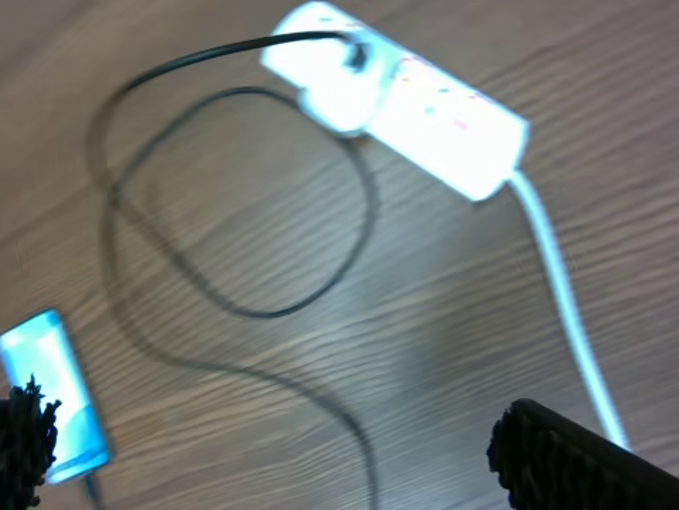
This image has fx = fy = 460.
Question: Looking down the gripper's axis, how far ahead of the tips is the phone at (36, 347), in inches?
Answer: 11.6

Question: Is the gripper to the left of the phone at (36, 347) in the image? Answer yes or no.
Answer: no

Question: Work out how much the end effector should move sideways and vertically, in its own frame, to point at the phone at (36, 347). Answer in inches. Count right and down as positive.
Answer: -9.7, 7.8

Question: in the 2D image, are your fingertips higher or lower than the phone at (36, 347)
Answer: lower

